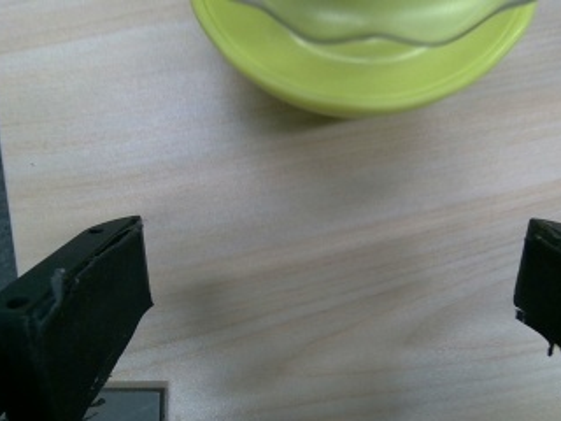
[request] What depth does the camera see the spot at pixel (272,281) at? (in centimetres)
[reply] 12.0
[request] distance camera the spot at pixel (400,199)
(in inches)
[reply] 4.8
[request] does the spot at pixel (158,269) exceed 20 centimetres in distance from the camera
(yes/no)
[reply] no
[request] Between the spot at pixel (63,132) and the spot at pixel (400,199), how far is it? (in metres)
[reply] 0.112
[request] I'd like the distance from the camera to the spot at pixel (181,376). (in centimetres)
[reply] 11.7
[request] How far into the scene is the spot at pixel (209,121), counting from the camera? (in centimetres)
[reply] 12.7
